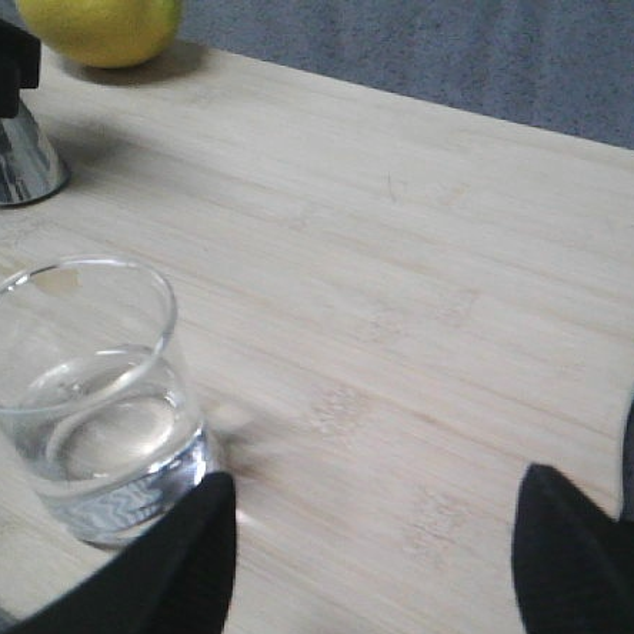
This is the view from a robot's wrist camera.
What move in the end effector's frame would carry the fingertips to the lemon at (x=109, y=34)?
Left 5.1 in, up 3.3 in, forward 10.7 in.

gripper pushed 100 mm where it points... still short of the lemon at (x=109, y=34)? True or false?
True.

